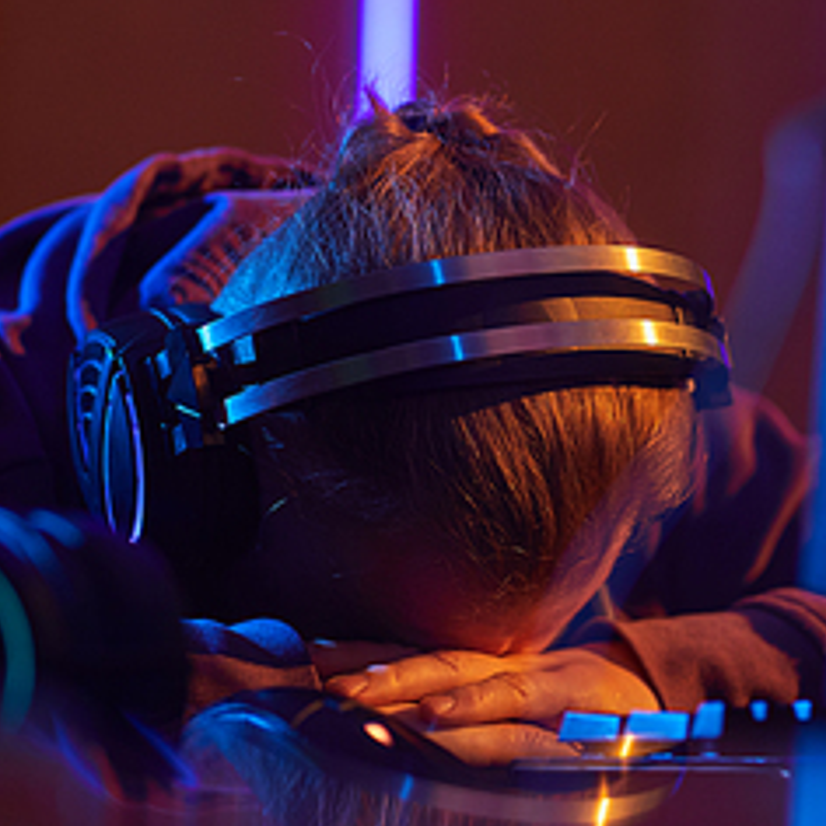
The bigger of the two, the headphone ear cup at (155, 449) or the headphone at (365, 344), is the headphone.
